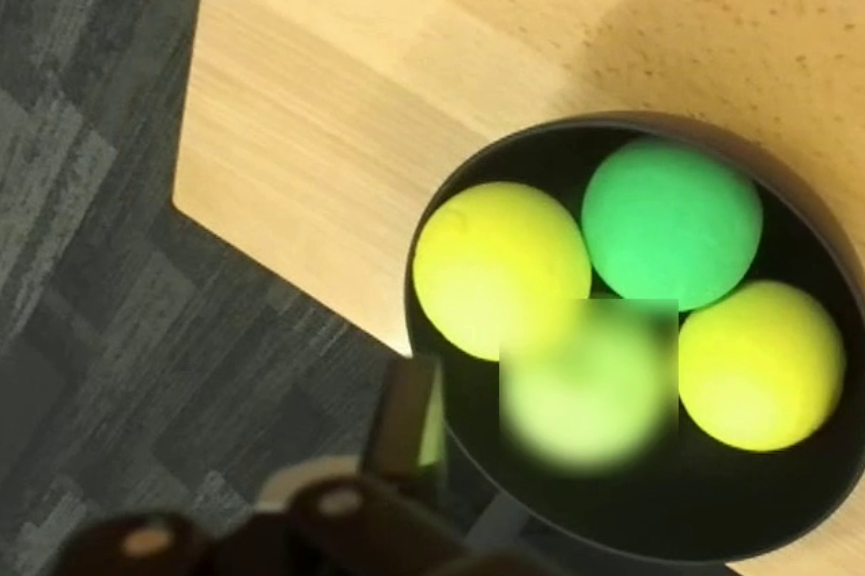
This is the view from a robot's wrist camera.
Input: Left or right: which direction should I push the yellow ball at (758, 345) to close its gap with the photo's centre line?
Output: left
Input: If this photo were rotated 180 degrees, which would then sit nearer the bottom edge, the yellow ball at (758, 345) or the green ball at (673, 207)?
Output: the green ball
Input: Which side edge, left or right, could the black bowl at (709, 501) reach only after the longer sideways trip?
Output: left
